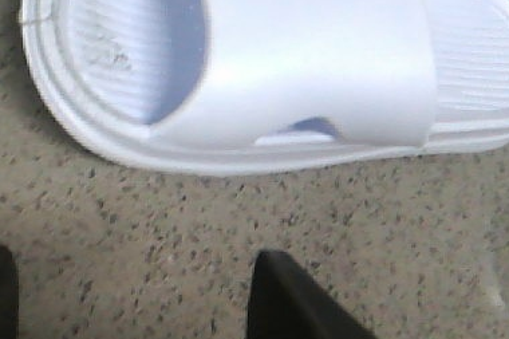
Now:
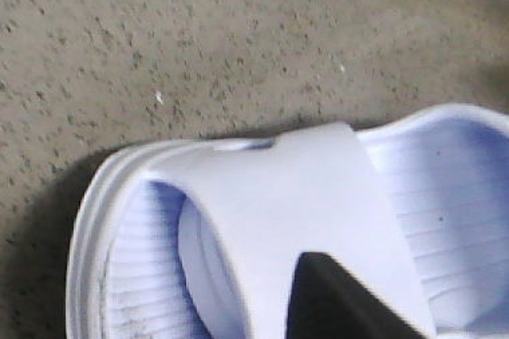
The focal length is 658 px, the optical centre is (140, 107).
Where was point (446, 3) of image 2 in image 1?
out of view
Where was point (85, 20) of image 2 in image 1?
out of view
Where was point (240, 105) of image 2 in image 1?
out of view
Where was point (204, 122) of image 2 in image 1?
out of view
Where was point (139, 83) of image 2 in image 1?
out of view
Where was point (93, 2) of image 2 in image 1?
out of view
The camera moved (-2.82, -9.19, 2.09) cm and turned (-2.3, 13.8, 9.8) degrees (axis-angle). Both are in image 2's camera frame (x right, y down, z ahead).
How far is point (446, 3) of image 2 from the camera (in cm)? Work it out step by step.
Match in image 1: out of view, so can't triangulate
Depth by eye ≈ 48.2 cm
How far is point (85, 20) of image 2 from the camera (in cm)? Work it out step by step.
Match in image 1: out of view, so can't triangulate
Depth by eye ≈ 26.3 cm
